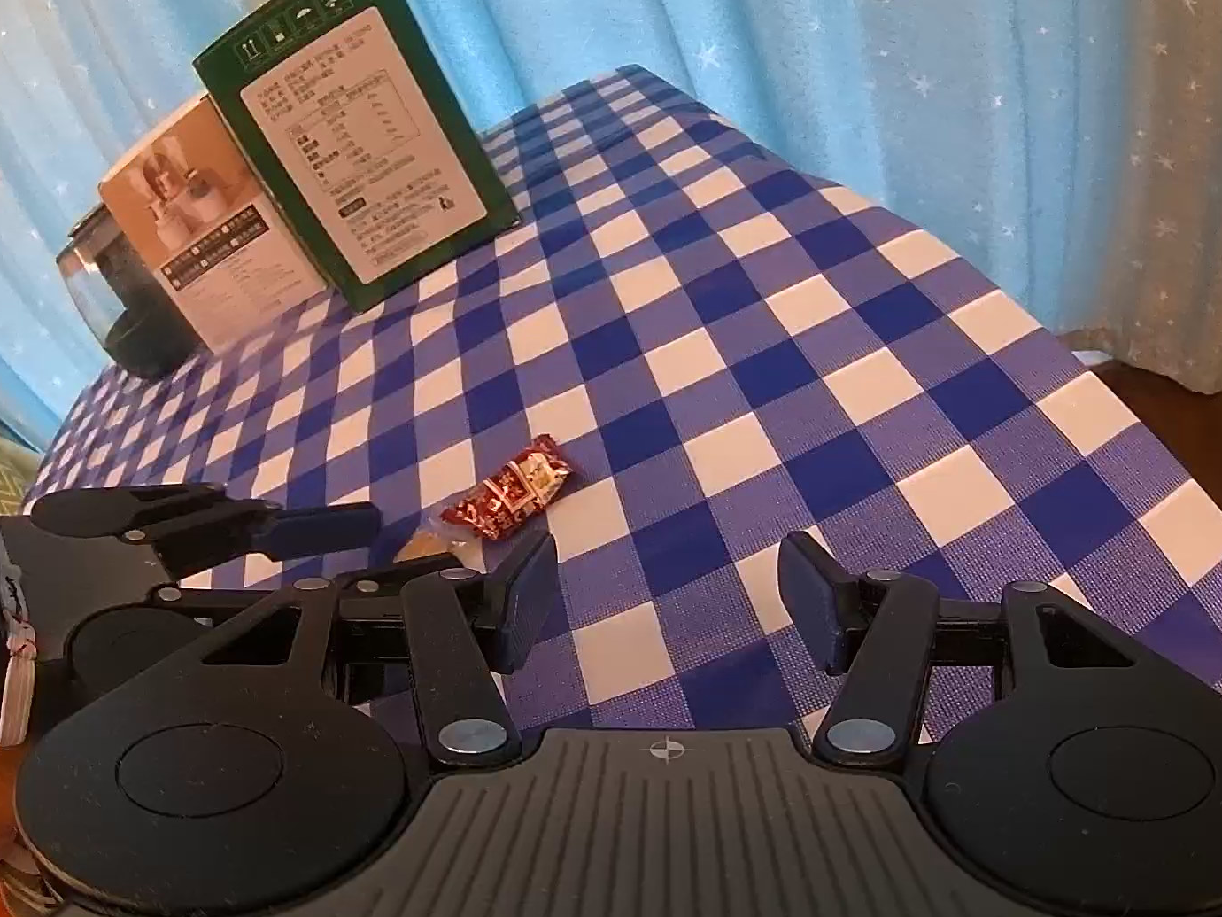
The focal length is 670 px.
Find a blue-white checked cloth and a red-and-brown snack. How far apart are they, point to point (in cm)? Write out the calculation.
Blue-white checked cloth: pixel (748, 354), depth ~ 26.2 cm
Red-and-brown snack: pixel (527, 483), depth ~ 24.3 cm
Difference across the image ~ 9.8 cm
Depth difference = 26.2 - 24.3 = 1.9 cm
Distance = sqrt(difference across the image**2 + depth difference**2) = sqrt(9.8**2 + 1.9**2) = 10.0 cm
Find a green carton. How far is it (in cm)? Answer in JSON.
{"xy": [330, 87], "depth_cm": 31.4}
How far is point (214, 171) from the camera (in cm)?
38.1
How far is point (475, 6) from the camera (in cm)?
58.3
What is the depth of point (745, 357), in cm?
26.2
